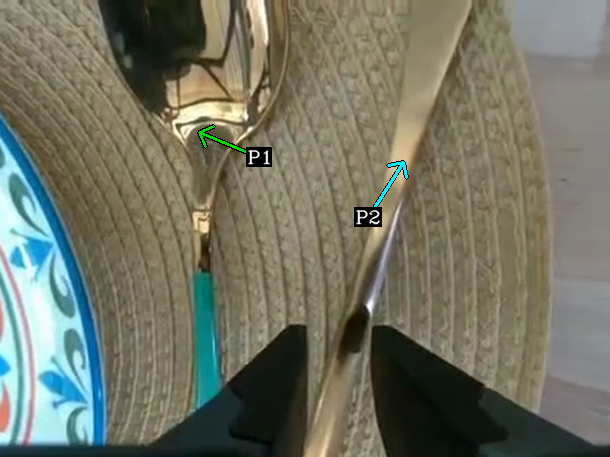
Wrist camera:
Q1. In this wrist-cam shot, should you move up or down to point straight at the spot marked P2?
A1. Up, toward the spot marked P2.

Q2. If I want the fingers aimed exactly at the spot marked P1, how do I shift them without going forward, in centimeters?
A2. I'd say 3.3 centimeters left and 4.5 centimeters up.

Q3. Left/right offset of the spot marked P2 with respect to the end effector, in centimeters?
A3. Best guess: 1.0 centimeters right.

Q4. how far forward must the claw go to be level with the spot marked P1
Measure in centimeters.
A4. Around 1.2 centimeters forward.

